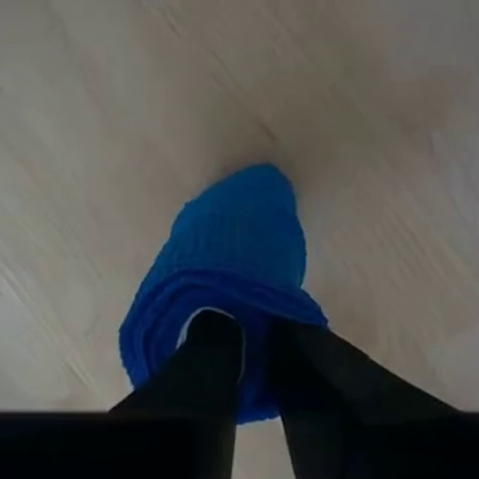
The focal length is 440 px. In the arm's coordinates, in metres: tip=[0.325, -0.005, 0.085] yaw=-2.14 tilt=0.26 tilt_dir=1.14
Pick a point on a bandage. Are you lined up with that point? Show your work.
Bandage: at (220, 292)
Going straight down, the gripper lands at: (290, 222)
Offset right in the image: about -0.005 m
Offset up in the image: about 0.016 m (as if seen from straight overhead; perspective puts the point's pixel below the landing spot)
Image right, in the arm's axes = (cos(yaw), sin(yaw)) = (cos(-2.14), sin(-2.14)) = (-0.539, -0.842)
Image up, in the arm's axes = (-sin(yaw), cos(yaw)) = (0.842, -0.539)
Move = offset right * image right + offset up * image up = -0.005 * (-0.539, -0.842) + 0.016 * (0.842, -0.539) = (0.016, -0.004) m
New position = tip + move = (0.325, -0.005) + (0.016, -0.004) = (0.341, -0.009) m
Distance to move = sqrt(0.016^2 + (-0.004)^2) = 0.016 m
Lined up (within 0.02 m)? 0.016 < 0.02, so yes
